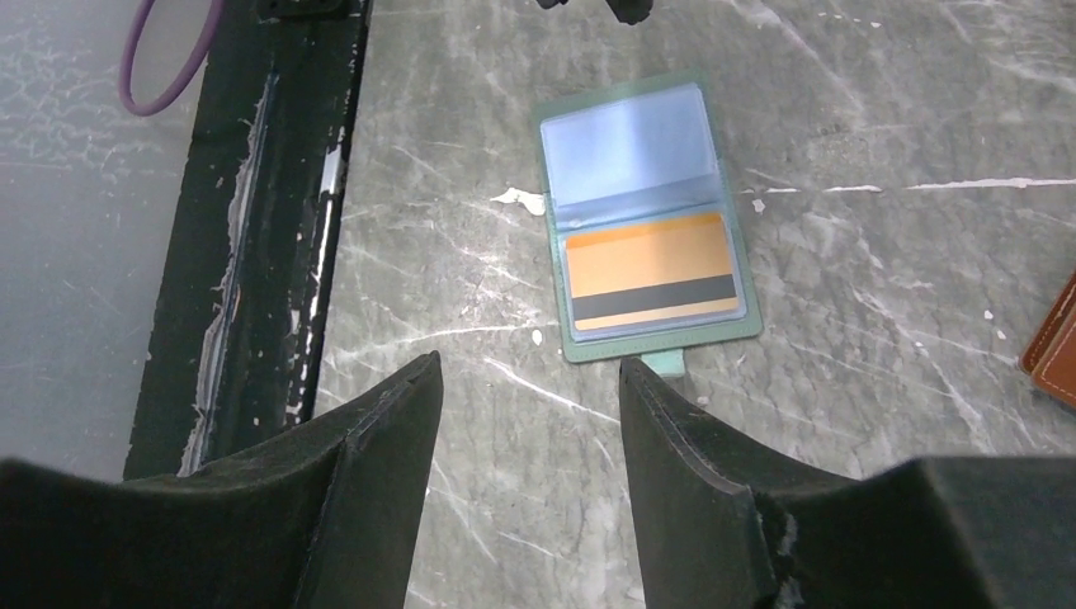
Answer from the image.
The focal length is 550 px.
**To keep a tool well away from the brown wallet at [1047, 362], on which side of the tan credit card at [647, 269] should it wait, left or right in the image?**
left

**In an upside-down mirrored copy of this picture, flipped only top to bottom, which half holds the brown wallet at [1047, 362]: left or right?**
right

